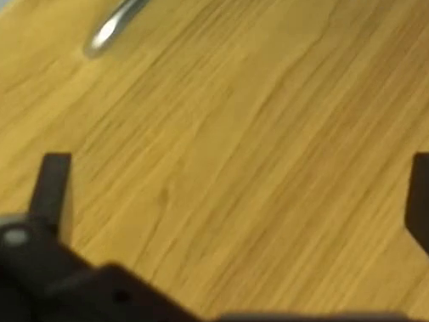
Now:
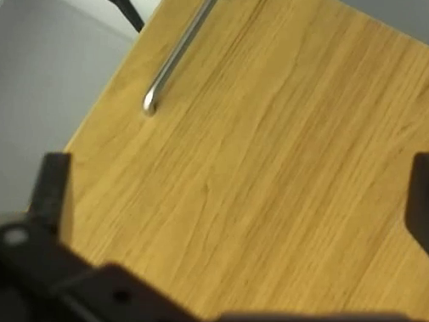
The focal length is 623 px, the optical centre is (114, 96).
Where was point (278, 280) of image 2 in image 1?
out of view
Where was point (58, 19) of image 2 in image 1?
out of view
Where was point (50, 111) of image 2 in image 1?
out of view
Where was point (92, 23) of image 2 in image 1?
out of view
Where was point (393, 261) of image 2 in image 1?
out of view
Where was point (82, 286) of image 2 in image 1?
on the gripper
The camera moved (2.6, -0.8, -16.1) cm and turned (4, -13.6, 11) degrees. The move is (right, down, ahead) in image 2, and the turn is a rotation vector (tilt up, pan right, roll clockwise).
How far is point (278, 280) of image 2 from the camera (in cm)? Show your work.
In image 1: out of view, so can't triangulate
Estimated depth ≈ 39.3 cm
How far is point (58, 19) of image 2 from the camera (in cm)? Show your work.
In image 1: out of view, so can't triangulate
Estimated depth ≈ 81.6 cm
